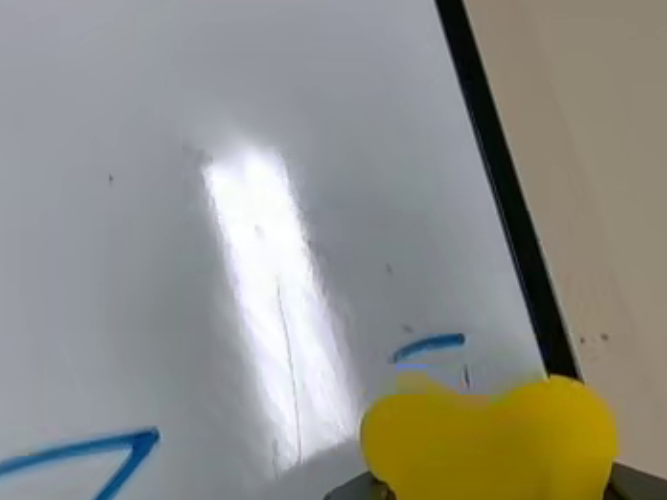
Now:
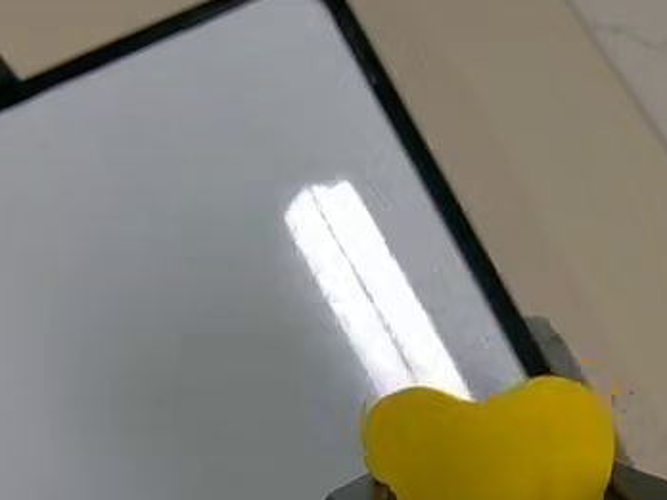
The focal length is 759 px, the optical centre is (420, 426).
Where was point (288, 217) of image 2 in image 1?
out of view
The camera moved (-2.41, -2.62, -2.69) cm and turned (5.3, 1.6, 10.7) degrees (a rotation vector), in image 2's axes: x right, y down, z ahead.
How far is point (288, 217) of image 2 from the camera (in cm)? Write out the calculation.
In image 1: out of view, so can't triangulate
Depth by eye ~ 15.0 cm
